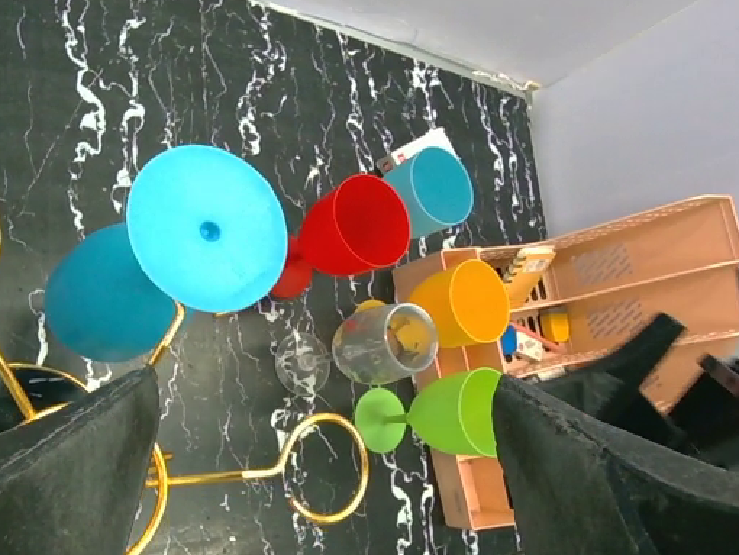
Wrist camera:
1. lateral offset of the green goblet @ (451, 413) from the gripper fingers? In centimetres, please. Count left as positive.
-11.0
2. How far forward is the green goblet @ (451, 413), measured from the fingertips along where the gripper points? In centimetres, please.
18.1
